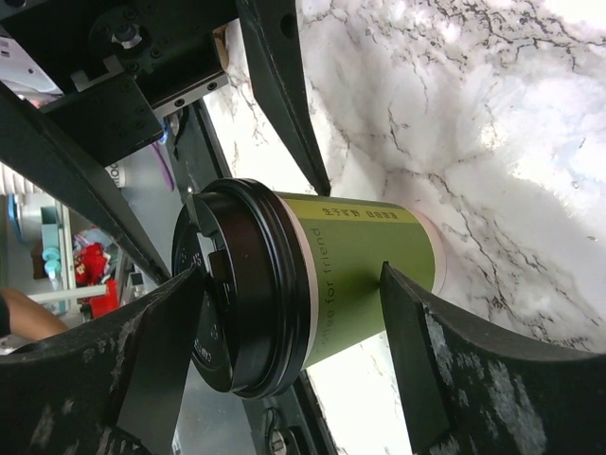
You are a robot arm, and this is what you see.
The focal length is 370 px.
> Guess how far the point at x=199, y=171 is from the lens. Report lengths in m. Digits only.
0.485
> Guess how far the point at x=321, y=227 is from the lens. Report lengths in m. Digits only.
0.143
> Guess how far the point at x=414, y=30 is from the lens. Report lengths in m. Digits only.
0.198
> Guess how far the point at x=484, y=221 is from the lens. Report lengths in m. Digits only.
0.176
